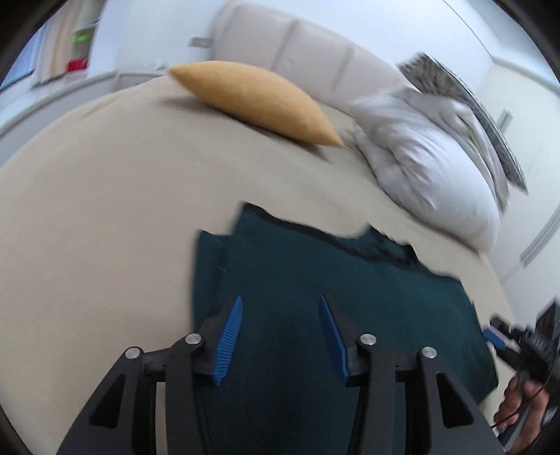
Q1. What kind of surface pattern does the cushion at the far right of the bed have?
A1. It has a dark and light pattern.

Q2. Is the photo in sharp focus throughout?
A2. No, the image looks soft, and the background is blurry.

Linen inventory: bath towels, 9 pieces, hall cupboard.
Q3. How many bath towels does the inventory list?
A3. The inventory lists 9 pieces.

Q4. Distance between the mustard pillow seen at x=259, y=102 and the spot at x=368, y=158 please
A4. The mustard pillow seen at x=259, y=102 and the spot at x=368, y=158 sit about 44.2 centimetres from each other.

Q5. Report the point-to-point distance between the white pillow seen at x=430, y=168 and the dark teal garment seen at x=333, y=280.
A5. A string stretched from the white pillow seen at x=430, y=168 to the dark teal garment seen at x=333, y=280 would measure 38.8 centimetres.

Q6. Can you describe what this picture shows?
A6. A dark green piece of fabric lies on a bed with a beige sheet and several pillows, with dark gripper fingers reaching in from the bottom.

